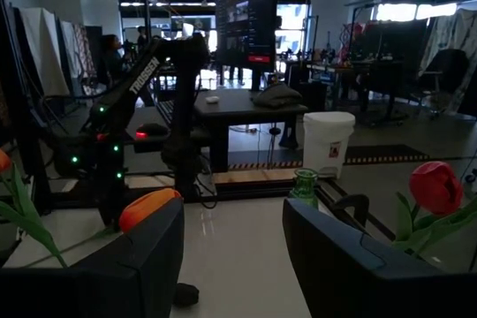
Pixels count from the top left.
From the camera's view, which side of the red flower near x=437, y=190, left or right, is farther from the gripper?

Right.

If you faced the camera, which of your ears, left or right, would be nearer to the red flower near x=437, y=190?

Left.

